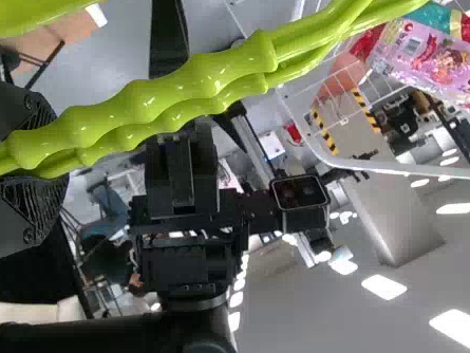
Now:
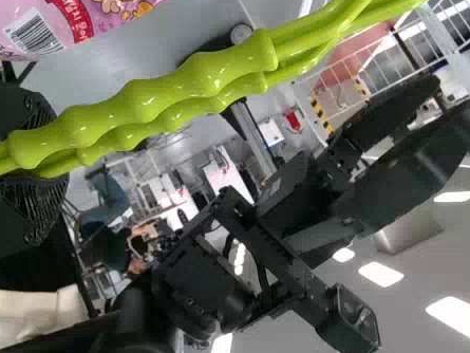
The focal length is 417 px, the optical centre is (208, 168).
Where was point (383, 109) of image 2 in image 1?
moved
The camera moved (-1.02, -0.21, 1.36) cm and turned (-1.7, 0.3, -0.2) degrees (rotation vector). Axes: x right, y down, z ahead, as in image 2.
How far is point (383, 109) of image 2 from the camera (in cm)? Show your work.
Match in image 1: it moved, so can't triangulate
Depth ≈ 29.0 cm
